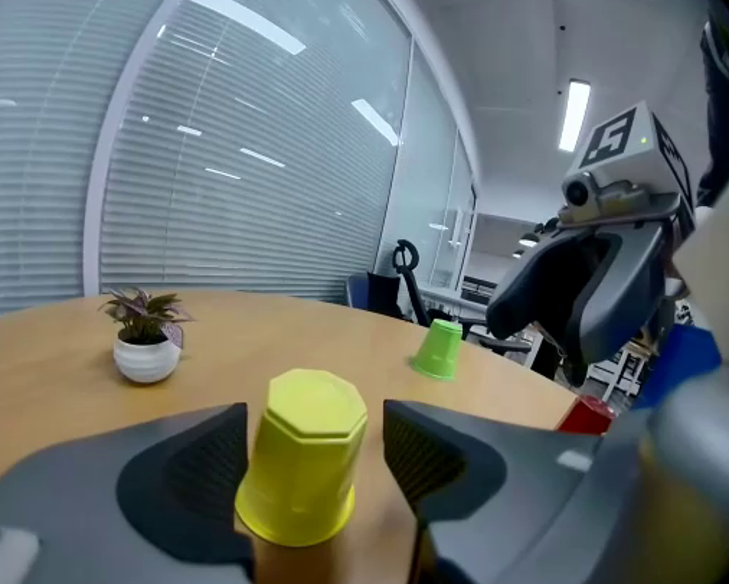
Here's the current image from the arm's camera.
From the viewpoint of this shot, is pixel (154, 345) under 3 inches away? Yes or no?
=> No.
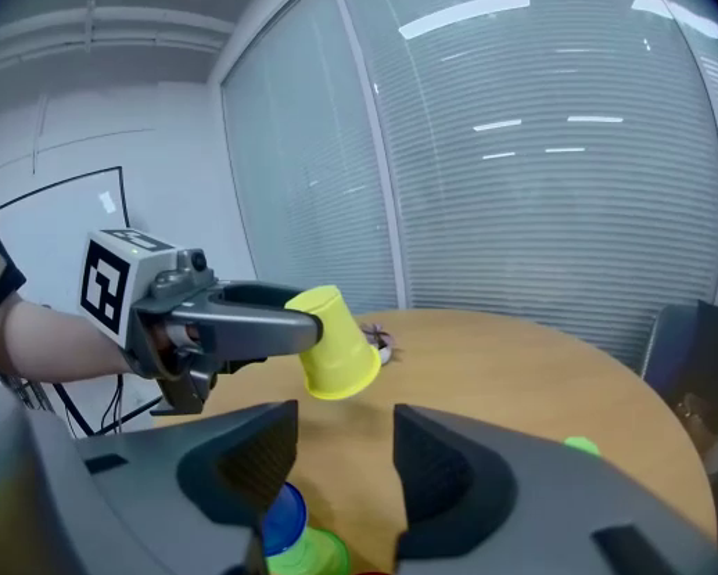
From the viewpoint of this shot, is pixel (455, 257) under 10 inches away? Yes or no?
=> No.
